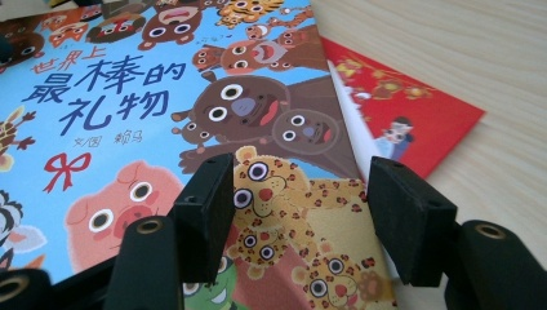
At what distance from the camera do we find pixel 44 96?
167 mm

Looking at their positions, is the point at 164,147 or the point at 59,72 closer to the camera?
the point at 164,147

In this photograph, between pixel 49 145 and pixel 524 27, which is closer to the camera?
pixel 49 145

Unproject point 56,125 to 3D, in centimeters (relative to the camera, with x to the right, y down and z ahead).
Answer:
(-11.7, -1.6, 15.0)

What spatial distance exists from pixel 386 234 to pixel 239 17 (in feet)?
0.570

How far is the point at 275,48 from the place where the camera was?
169mm

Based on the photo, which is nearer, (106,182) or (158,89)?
(106,182)

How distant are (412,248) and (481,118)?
0.126m

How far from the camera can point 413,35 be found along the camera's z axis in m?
0.204

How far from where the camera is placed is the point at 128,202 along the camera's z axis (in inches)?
4.60

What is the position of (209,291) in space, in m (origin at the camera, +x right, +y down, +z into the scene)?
(-0.018, 0.039, 0.079)

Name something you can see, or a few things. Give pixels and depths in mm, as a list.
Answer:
- red book (413, 122): 145 mm

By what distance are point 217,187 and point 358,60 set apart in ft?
0.470

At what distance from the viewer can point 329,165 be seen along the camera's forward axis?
11.0 cm

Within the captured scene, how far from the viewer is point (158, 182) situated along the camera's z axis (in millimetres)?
117

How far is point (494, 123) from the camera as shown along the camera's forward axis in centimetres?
15.1

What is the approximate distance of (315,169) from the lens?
116mm

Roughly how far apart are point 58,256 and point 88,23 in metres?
0.187
